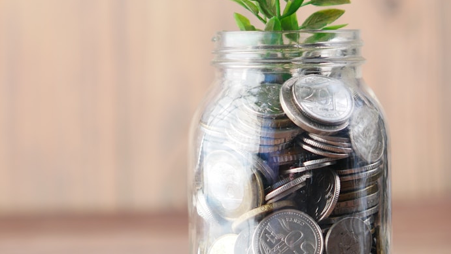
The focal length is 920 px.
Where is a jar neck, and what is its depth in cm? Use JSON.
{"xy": [287, 50], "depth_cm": 38.2}
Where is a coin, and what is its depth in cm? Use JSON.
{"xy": [300, 114], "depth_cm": 36.1}
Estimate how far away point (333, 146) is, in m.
0.36
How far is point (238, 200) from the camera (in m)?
0.37
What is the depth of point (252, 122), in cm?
37.1
